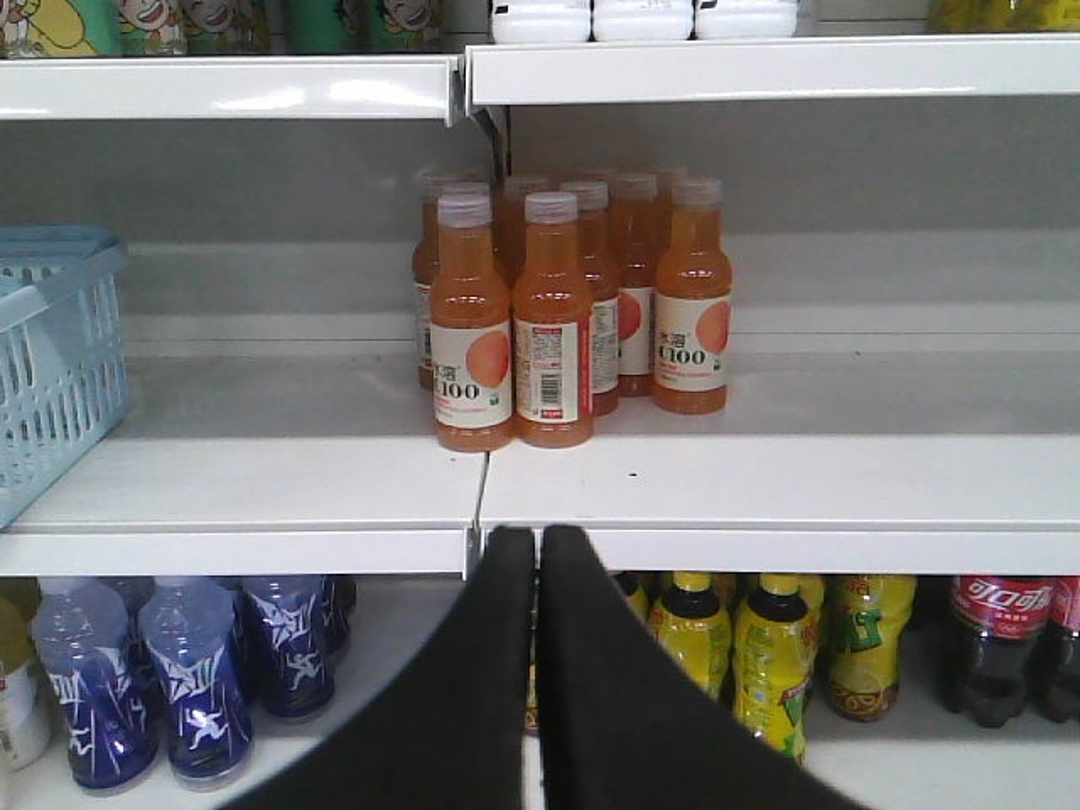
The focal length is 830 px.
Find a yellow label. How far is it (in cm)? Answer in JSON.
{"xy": [773, 658], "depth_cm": 66.7}
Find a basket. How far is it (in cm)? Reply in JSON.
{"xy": [61, 353], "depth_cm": 61.7}
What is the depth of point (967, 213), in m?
0.821
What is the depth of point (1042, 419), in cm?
70.5
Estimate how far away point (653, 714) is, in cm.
7.2
